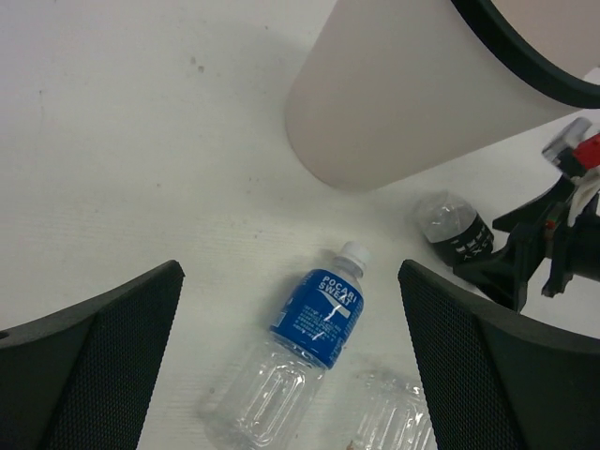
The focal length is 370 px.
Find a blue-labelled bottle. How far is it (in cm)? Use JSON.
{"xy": [318, 314], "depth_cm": 30.5}
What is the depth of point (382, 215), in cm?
41.9
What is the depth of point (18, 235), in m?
0.284
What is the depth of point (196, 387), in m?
0.311
